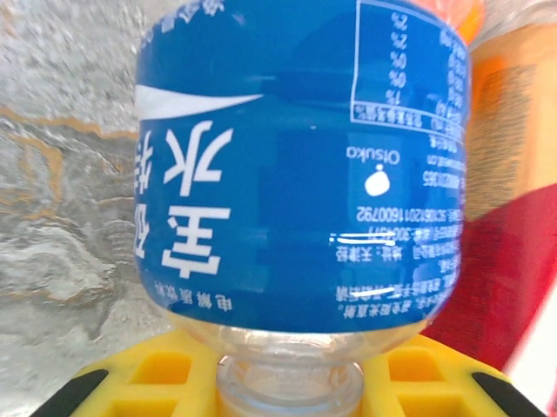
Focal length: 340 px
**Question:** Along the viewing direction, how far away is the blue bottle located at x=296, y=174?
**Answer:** 2.0 inches

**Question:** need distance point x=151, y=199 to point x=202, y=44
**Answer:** 1.1 inches

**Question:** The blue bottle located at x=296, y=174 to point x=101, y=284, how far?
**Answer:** 3.4 inches

